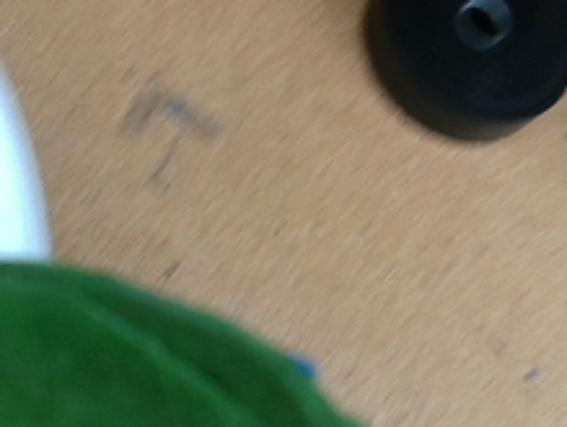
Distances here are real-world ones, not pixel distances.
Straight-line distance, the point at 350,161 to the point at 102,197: 13.1 centimetres.
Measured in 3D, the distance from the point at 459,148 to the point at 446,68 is 4.7 centimetres.
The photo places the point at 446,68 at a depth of 41.7 centimetres.
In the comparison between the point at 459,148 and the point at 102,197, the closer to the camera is the point at 102,197.
